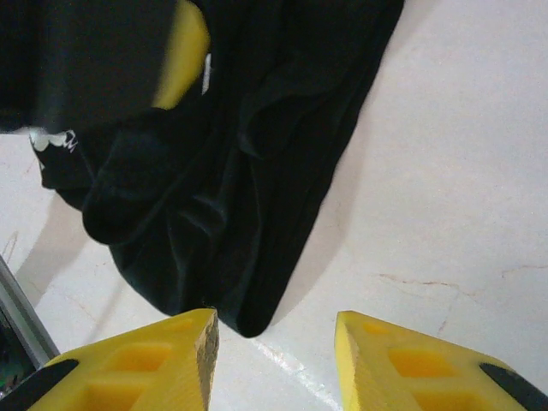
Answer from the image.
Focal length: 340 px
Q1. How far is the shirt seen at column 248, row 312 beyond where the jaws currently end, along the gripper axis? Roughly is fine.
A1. Measured along the approach axis, the fingertips are short of the shirt seen at column 248, row 312 by 0.09 m.

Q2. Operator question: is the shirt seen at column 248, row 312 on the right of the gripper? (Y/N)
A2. N

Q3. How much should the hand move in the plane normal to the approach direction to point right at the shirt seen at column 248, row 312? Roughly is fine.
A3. The alignment correction needed for the shirt seen at column 248, row 312 in the gripper's frame is 0.02 m left and 0.08 m down.

